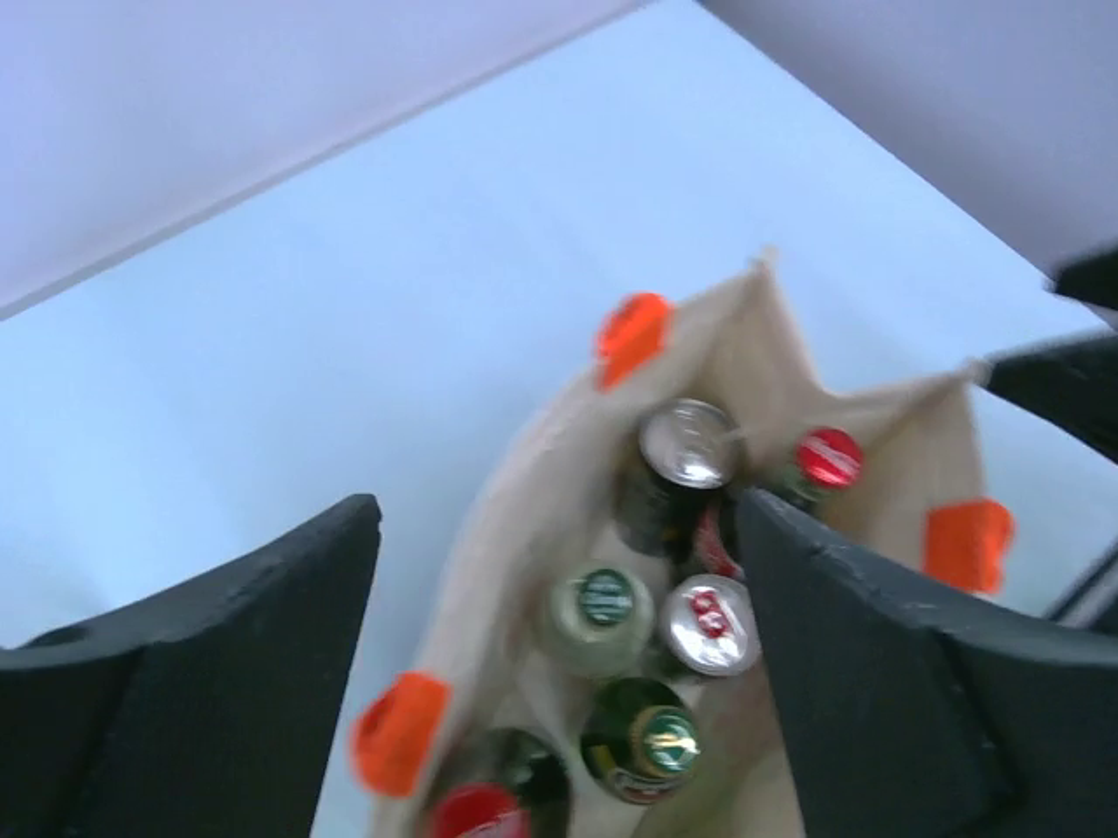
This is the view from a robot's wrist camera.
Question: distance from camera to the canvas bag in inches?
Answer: ~14.0 in

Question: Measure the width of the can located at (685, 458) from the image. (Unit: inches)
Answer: ~2.1 in

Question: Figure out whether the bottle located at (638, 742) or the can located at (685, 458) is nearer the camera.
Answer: the bottle

